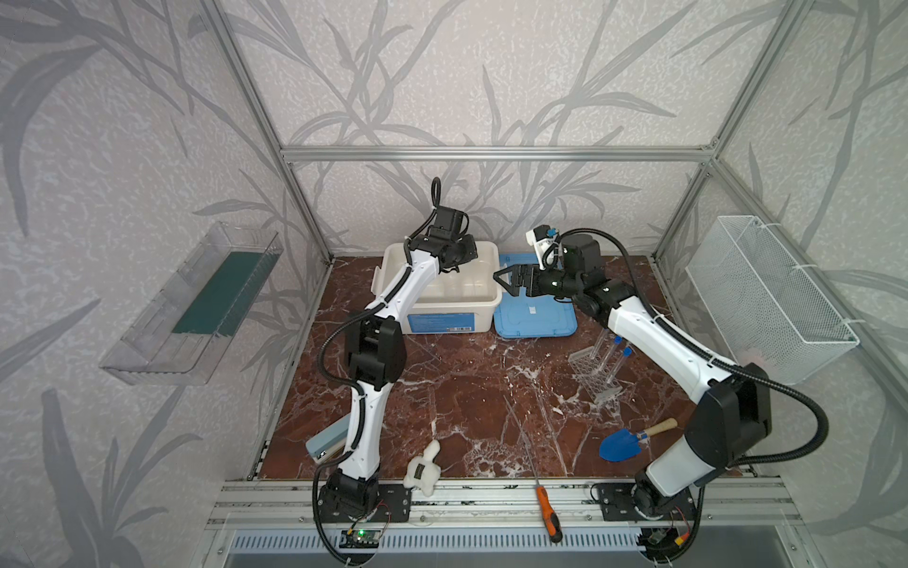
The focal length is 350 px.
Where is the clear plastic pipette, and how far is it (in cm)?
(525, 437), 84.0 cm
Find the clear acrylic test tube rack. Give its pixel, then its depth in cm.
(598, 374), 94.3 cm
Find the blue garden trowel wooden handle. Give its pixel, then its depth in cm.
(621, 444), 84.1 cm
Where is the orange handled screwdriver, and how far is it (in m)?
(552, 522), 0.707 m
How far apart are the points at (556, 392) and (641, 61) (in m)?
0.834
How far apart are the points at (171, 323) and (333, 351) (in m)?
0.397
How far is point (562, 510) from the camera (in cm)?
74.5
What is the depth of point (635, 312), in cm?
55.7
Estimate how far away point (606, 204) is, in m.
1.134
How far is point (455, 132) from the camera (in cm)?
95.2
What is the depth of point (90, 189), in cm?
51.7
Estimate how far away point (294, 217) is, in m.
1.084
